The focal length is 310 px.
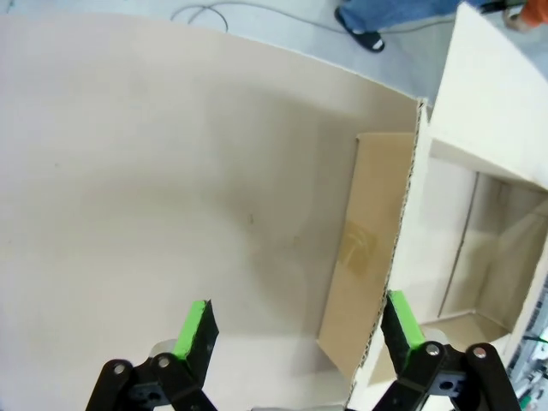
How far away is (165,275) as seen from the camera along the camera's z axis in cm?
28.3

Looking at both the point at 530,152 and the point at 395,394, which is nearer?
the point at 395,394

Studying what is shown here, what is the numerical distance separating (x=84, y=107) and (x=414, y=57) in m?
1.568

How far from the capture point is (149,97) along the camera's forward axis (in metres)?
0.247

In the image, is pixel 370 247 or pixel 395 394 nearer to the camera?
pixel 395 394

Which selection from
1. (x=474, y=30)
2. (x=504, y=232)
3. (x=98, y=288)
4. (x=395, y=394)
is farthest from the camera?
(x=504, y=232)

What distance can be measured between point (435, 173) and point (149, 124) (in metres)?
0.343

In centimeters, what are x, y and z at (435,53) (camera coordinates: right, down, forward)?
(87.3, -84.7, 137.3)

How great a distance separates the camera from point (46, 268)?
0.240 m

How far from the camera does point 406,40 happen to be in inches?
51.14

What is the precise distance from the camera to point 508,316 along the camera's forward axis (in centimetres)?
40.3

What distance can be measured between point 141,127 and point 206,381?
0.286 metres

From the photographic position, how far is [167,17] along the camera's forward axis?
0.951 m

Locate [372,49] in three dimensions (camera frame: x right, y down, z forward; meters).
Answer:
(0.447, -0.734, 1.239)

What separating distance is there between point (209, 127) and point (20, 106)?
7.36 inches

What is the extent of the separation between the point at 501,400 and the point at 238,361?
314 millimetres

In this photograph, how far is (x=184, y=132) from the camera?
10.40 inches

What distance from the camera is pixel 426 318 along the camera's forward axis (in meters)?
0.423

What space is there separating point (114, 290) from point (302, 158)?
228mm

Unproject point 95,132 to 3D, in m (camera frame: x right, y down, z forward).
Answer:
(-0.157, -0.069, 0.237)

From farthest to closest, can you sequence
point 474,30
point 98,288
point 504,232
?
point 504,232, point 98,288, point 474,30

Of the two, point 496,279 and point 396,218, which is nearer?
point 396,218

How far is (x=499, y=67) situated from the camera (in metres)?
0.223
